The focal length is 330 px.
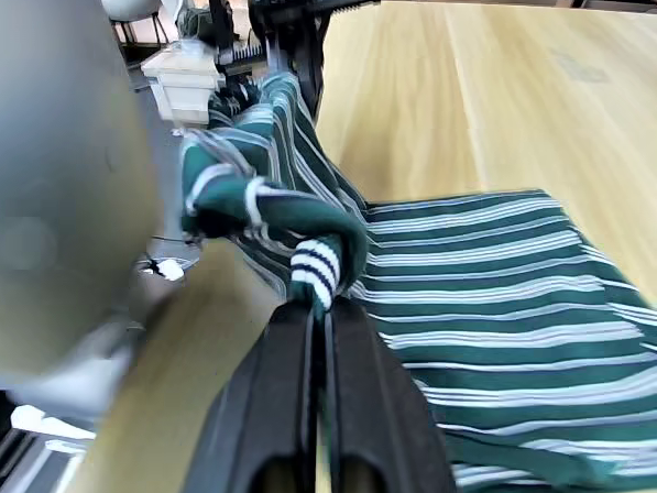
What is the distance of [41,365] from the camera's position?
0.157 m

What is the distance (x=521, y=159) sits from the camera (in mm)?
349

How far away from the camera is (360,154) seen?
36.9cm

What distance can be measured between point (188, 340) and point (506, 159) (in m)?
0.339

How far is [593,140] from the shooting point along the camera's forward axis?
1.201ft

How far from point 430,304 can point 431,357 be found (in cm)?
4.0

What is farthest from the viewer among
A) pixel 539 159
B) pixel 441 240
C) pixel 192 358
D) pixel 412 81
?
pixel 412 81

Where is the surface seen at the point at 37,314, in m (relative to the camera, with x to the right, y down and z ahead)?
(-0.130, 0.030, 0.145)

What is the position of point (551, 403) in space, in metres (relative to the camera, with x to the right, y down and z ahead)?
(0.121, 0.085, 0.177)

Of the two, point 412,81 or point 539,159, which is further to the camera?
point 412,81

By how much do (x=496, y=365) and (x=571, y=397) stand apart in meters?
0.039

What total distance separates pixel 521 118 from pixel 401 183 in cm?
19.3

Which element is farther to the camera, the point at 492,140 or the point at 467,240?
the point at 492,140

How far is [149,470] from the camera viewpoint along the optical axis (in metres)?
0.167

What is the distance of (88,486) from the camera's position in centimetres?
16.2

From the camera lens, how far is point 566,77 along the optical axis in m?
0.480

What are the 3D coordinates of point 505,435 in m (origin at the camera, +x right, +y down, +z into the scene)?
(0.091, 0.097, 0.167)

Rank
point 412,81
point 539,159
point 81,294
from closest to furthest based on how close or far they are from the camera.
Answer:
point 81,294 < point 539,159 < point 412,81

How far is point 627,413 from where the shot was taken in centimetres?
17.2

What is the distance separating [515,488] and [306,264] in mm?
161

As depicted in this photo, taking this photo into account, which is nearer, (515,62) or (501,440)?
(501,440)

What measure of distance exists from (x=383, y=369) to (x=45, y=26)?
0.568ft

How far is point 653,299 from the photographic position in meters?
0.221
